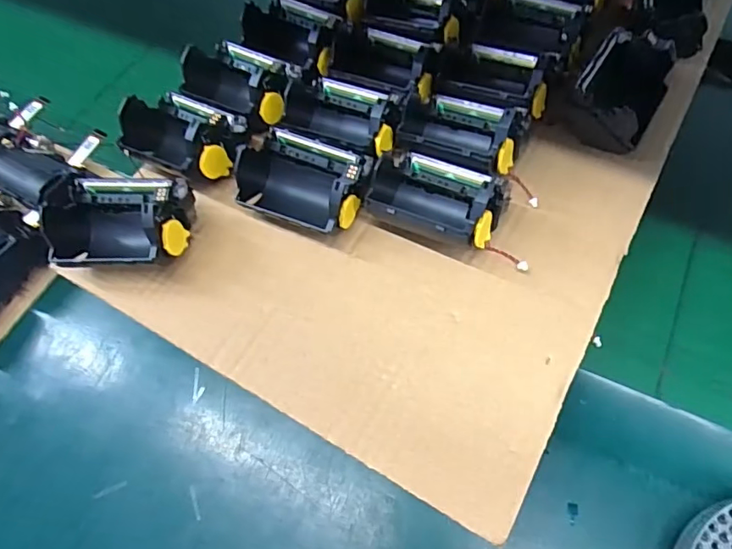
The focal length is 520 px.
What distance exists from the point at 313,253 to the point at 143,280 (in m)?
0.100

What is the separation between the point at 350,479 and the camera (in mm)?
298

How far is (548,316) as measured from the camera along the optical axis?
28.4cm

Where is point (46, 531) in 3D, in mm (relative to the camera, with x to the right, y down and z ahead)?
(-185, 149, 301)

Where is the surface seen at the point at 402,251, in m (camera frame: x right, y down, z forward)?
(0.022, -0.014, 0.307)

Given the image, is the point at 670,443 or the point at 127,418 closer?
the point at 670,443

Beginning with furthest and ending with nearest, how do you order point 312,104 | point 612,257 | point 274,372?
point 312,104, point 612,257, point 274,372

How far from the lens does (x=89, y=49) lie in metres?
0.478

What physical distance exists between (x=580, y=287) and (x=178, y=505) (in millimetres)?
262

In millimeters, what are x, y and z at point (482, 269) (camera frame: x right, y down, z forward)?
(68, -3, 299)

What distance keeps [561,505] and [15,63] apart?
0.543m

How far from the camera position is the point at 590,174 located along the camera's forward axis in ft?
1.084

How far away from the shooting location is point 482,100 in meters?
0.323

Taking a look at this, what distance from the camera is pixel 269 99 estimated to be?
333 millimetres

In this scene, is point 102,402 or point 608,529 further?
point 102,402

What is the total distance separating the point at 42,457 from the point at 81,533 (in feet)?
0.174

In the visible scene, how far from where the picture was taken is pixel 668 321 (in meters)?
0.335

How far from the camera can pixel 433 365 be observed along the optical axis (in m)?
0.271

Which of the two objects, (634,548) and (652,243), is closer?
(634,548)

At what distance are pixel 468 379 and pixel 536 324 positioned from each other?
52 millimetres

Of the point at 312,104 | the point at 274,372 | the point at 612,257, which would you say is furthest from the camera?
the point at 312,104

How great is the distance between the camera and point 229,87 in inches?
14.64

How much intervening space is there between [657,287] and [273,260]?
25.4cm
